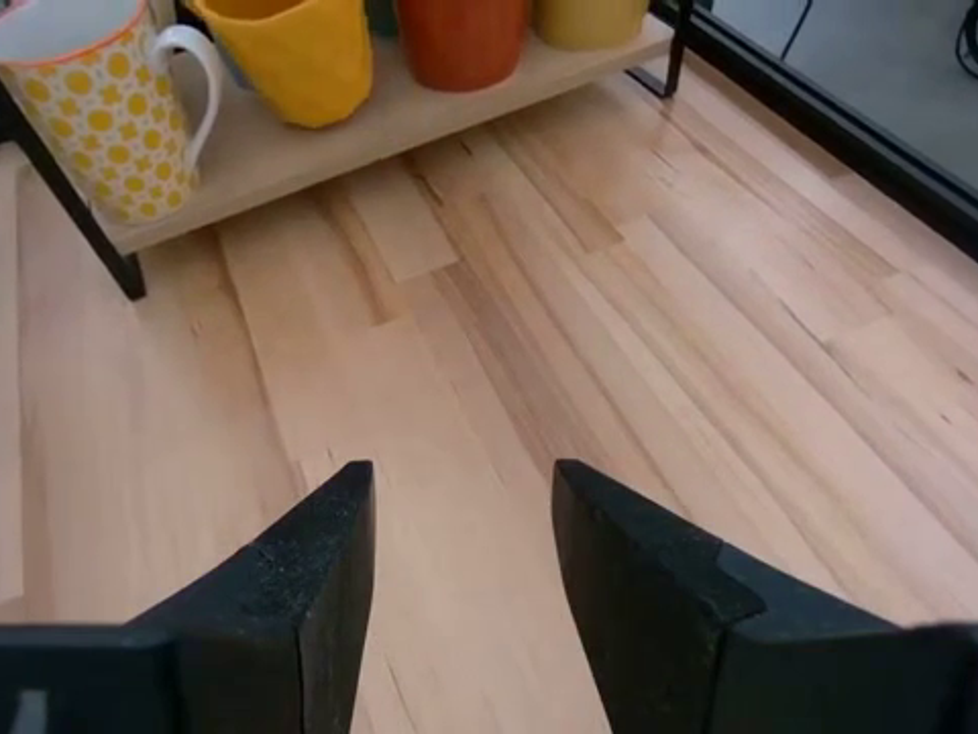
- In image terms, is the yellow-dotted mug located at (x=76, y=54) left of the end effector? (Y/N)
= Y.
